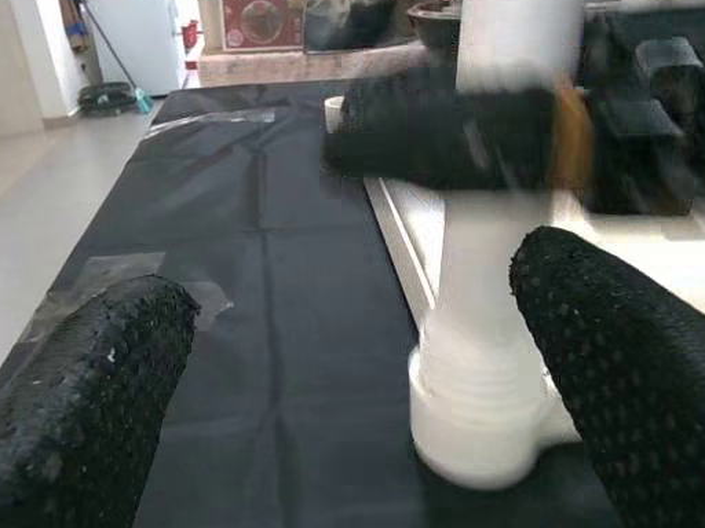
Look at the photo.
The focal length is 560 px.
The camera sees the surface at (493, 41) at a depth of 0.145 m.
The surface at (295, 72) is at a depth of 1.102 m.
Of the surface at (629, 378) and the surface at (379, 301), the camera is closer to the surface at (629, 378).
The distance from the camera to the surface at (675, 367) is 0.066 m.
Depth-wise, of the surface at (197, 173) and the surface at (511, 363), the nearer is the surface at (511, 363).
